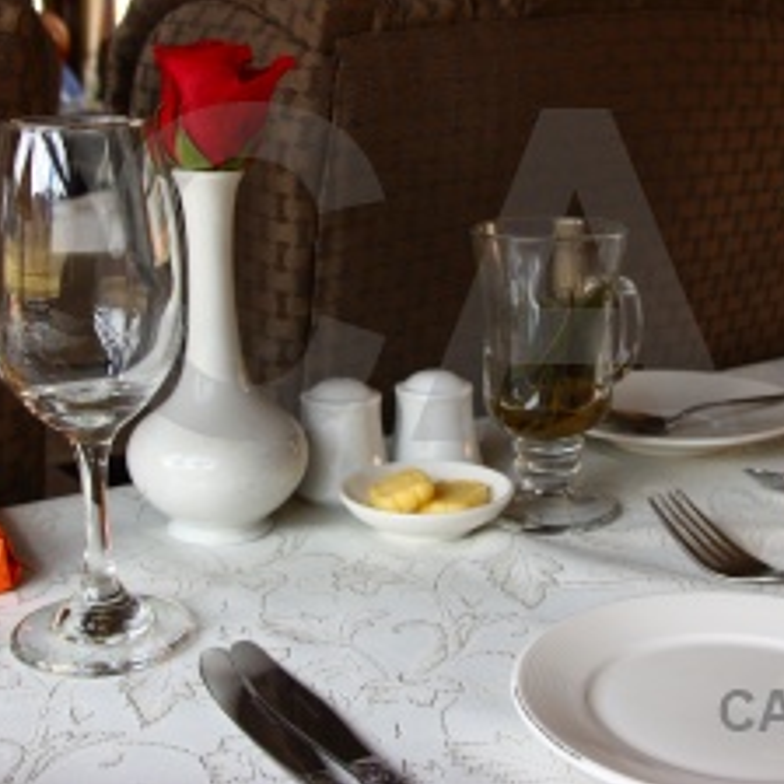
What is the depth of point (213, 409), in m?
0.748
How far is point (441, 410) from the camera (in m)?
0.861
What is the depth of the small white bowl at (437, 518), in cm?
75.1
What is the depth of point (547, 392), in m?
0.802
